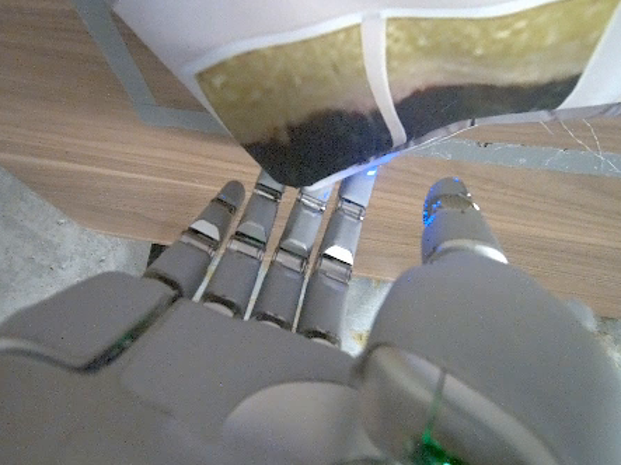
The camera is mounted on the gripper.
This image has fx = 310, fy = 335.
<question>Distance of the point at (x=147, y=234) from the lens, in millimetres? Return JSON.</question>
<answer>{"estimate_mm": 425}</answer>
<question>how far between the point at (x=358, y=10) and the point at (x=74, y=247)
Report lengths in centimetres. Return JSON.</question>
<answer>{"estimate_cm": 49.6}</answer>
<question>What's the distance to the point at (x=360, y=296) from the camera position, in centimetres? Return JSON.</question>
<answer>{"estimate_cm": 44.6}</answer>
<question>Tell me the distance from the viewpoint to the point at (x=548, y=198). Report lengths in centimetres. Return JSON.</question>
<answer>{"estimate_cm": 24.0}</answer>
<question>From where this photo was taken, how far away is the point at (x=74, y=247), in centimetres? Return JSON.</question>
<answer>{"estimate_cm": 44.4}</answer>
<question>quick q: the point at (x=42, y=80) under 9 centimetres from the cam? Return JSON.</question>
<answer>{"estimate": false}</answer>
